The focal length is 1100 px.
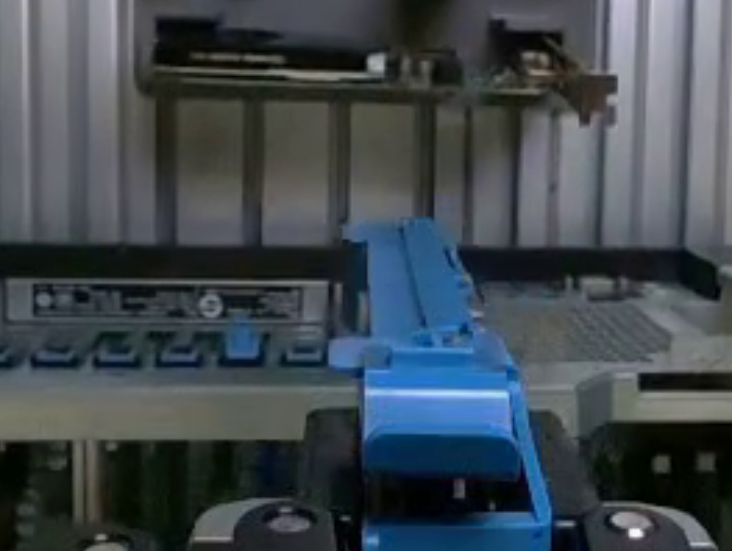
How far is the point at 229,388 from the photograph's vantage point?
344 mm

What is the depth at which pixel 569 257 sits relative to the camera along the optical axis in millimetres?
500

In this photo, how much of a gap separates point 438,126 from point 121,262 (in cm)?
15.6

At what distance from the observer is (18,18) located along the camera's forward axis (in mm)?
475

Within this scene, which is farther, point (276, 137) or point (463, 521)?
point (276, 137)

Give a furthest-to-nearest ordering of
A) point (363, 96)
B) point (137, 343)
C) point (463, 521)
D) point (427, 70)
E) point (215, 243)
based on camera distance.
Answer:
point (215, 243)
point (363, 96)
point (427, 70)
point (137, 343)
point (463, 521)

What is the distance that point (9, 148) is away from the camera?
48.8cm

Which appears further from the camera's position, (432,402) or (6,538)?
(6,538)

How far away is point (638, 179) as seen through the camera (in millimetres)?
513

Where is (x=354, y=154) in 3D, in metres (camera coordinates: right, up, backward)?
(-0.005, 0.056, -0.501)

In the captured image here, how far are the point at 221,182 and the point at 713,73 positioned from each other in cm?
23.4

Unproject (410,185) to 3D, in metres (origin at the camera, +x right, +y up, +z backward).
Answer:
(0.020, 0.043, -0.506)

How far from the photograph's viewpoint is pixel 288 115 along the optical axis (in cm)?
49.6

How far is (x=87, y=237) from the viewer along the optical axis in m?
0.499

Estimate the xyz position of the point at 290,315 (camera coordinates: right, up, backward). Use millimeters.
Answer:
(-34, -17, -497)

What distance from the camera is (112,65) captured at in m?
0.483

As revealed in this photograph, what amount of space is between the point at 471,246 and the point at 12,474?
0.738 ft

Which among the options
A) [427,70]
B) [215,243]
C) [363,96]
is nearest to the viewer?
[427,70]

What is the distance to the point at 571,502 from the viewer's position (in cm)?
12.4

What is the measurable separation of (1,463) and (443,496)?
386mm

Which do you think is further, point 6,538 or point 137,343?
point 6,538

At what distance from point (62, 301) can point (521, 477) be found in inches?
15.44

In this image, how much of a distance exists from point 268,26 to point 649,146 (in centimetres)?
18.6
